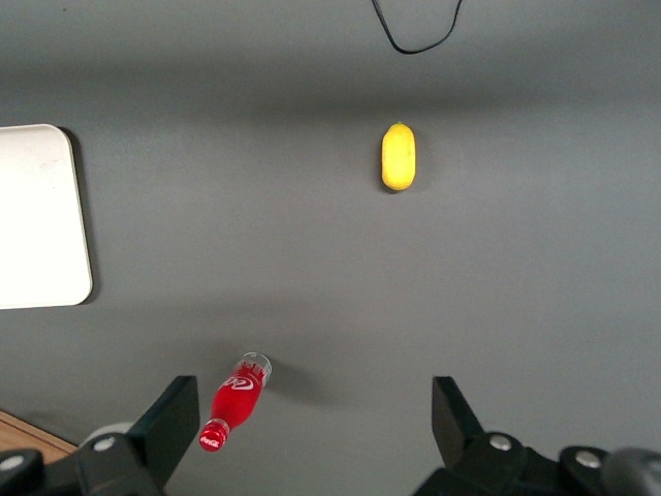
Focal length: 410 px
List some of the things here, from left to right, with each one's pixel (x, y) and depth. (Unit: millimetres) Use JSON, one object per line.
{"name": "red coca-cola bottle", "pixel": [234, 401], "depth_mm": 485}
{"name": "yellow oblong object", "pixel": [399, 155], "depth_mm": 504}

